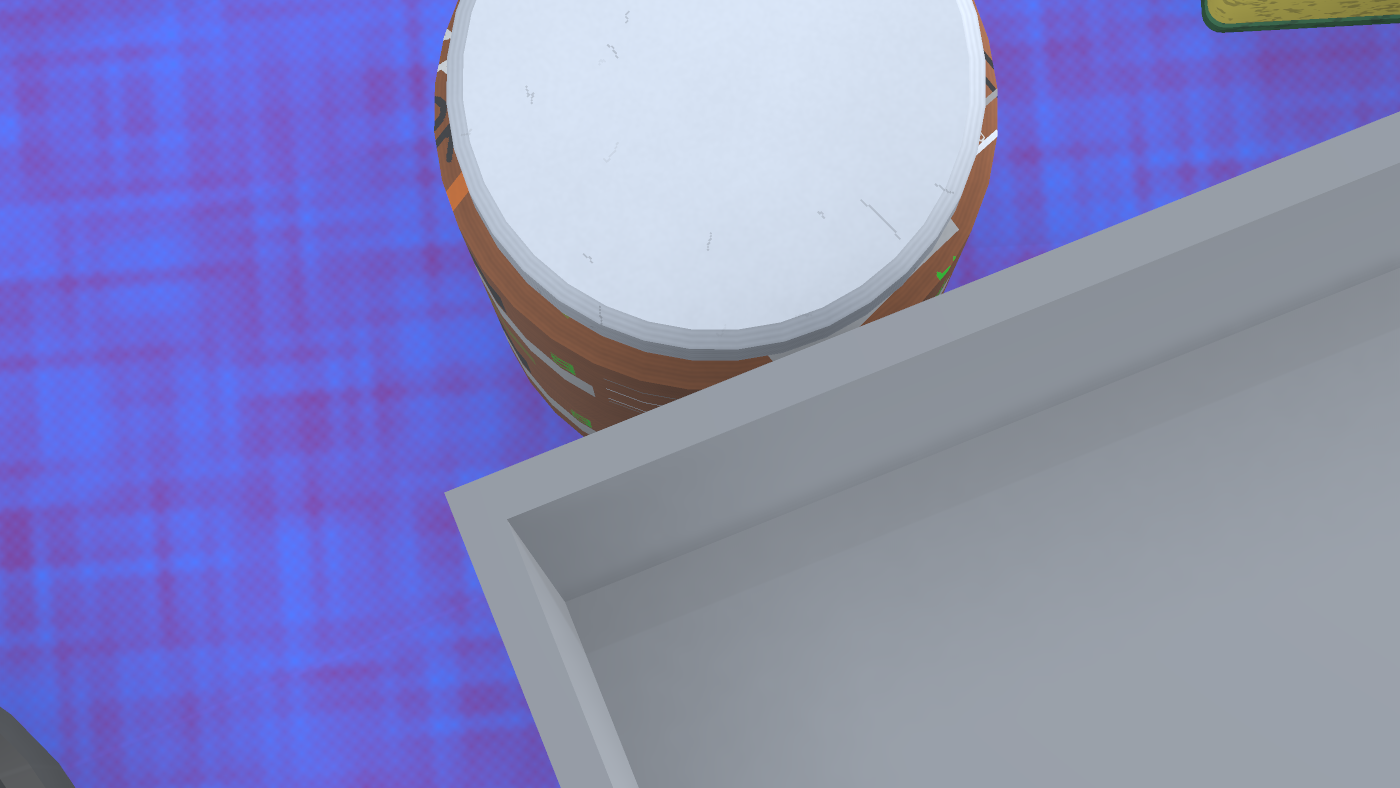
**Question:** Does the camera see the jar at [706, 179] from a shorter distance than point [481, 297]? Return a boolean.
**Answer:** true

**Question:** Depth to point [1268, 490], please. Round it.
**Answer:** 23 inches

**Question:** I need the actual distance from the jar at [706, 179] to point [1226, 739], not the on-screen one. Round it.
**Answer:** 7 inches

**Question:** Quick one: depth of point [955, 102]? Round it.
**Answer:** 17 inches

